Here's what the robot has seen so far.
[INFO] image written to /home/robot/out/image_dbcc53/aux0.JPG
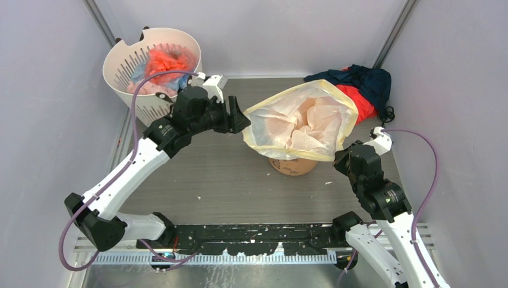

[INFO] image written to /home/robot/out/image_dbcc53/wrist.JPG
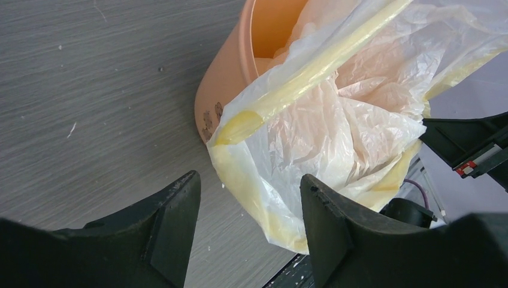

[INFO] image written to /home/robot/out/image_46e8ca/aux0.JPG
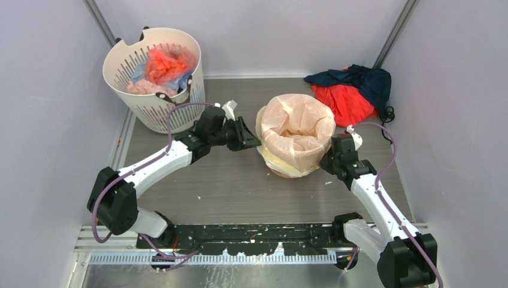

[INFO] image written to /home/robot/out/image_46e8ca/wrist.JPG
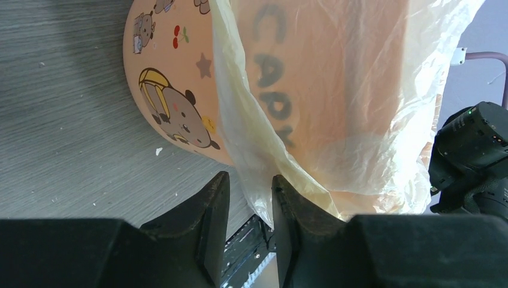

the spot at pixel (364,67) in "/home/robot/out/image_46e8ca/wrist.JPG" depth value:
0.108 metres
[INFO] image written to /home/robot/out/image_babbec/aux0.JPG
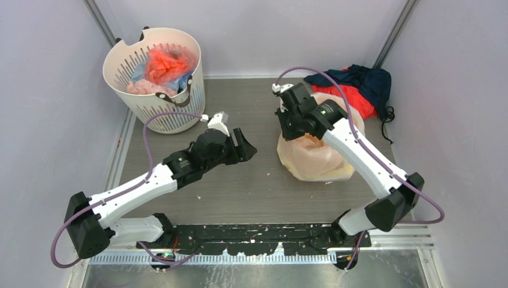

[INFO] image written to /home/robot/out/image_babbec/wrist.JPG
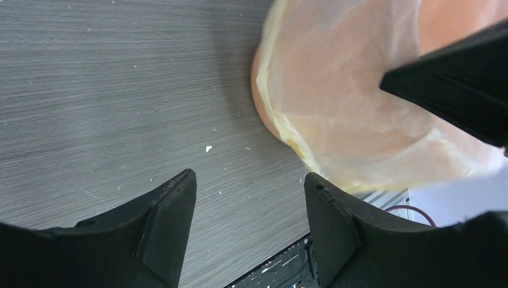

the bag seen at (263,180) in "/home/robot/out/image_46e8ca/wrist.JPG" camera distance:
0.145 metres
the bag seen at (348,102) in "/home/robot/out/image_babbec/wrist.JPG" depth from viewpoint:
0.224 metres
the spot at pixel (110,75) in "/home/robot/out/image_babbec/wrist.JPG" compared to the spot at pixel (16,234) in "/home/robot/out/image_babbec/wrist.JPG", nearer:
the spot at pixel (16,234) in "/home/robot/out/image_babbec/wrist.JPG"
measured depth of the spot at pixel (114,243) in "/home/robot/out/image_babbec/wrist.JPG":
0.062 metres
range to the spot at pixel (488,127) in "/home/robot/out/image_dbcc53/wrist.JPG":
0.299 metres
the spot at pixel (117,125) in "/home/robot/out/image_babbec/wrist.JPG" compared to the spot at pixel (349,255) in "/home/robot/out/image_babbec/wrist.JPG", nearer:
the spot at pixel (349,255) in "/home/robot/out/image_babbec/wrist.JPG"
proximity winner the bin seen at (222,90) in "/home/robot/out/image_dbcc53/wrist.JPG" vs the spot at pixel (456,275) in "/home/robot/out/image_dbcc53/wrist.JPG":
the spot at pixel (456,275) in "/home/robot/out/image_dbcc53/wrist.JPG"
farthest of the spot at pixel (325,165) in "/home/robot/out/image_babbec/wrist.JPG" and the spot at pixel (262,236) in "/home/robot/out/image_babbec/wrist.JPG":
the spot at pixel (262,236) in "/home/robot/out/image_babbec/wrist.JPG"
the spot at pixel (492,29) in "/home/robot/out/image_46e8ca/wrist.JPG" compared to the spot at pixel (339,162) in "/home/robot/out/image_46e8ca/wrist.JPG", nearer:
the spot at pixel (339,162) in "/home/robot/out/image_46e8ca/wrist.JPG"
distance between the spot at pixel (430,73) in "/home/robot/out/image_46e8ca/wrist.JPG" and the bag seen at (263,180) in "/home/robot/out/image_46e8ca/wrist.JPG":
0.094 metres
